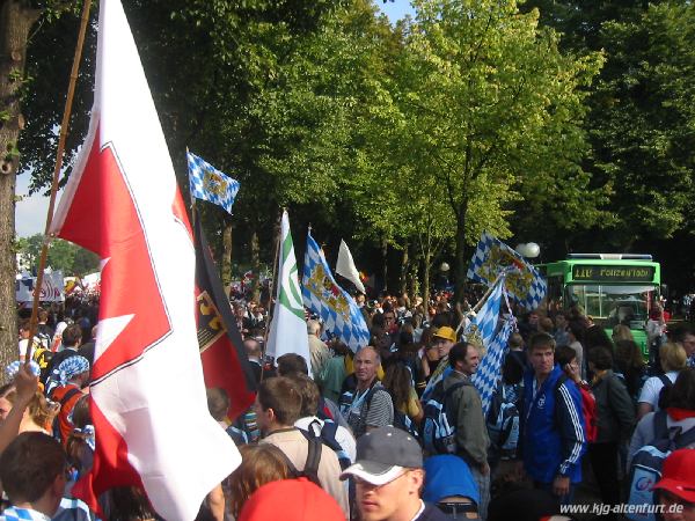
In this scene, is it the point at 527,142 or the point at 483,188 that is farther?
the point at 483,188

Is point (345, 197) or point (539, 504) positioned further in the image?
point (345, 197)

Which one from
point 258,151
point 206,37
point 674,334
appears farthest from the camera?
point 258,151

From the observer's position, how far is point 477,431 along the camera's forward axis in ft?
21.0

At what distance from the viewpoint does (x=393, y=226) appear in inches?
1459

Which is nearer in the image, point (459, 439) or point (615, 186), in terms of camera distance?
point (459, 439)

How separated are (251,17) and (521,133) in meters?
8.49

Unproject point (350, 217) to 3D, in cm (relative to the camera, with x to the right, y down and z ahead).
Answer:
(12, -182, 4022)

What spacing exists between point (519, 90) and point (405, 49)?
15.2ft

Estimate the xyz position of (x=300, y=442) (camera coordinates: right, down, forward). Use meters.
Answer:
(-0.24, 0.94, 4.95)

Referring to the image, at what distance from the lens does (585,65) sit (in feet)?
78.3

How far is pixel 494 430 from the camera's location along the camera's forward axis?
7457 mm

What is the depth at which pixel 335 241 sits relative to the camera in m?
45.2

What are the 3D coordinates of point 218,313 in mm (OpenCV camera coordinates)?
(-807, 329, 5980)

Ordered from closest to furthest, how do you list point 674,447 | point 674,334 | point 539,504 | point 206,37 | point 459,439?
1. point 539,504
2. point 674,447
3. point 459,439
4. point 674,334
5. point 206,37

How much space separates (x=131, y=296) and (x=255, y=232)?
105 ft

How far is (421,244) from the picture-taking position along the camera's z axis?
129 ft

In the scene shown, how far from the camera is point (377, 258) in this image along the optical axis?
51.2 metres

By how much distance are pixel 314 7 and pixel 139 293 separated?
11.1 metres

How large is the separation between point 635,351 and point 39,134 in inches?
502

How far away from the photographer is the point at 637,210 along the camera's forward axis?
1347 inches

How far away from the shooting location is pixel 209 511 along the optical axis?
14.4 feet

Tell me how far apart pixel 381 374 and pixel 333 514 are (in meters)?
5.80
